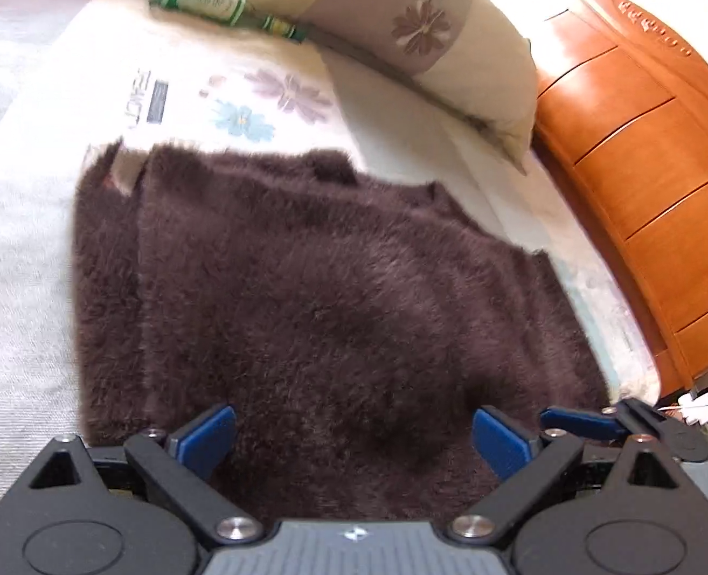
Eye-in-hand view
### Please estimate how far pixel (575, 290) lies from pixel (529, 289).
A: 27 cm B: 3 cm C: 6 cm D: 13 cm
A

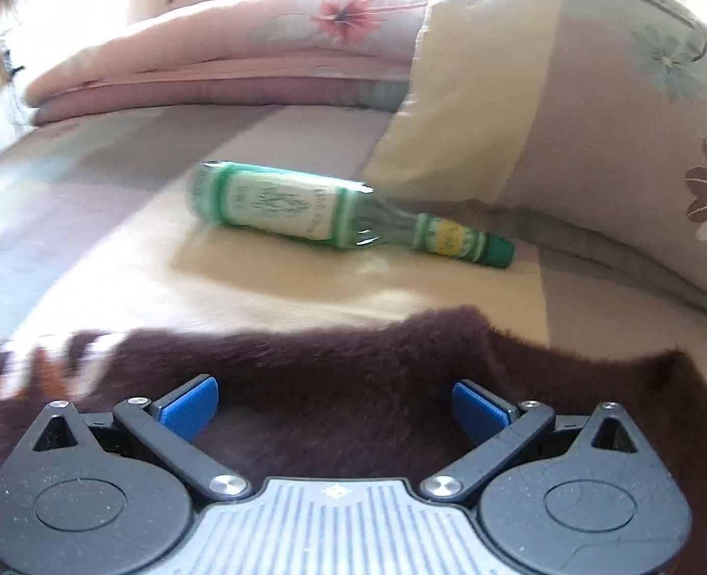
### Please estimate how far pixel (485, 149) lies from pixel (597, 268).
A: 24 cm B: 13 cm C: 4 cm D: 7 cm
B

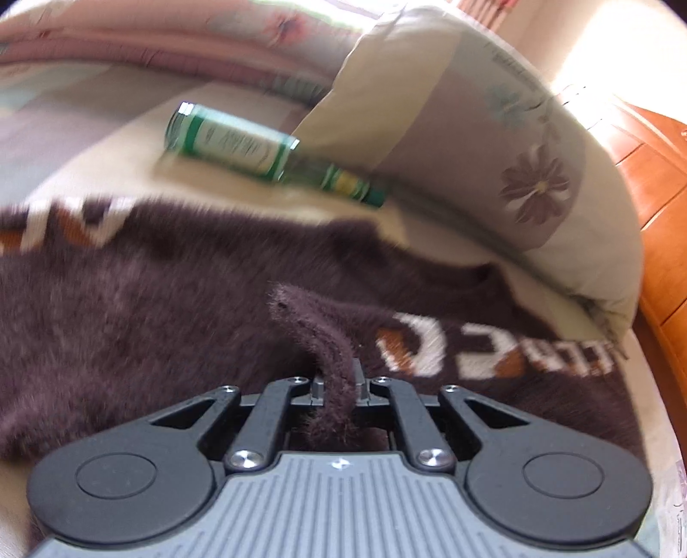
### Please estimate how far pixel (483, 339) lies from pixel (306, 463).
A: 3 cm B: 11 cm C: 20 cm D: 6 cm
C

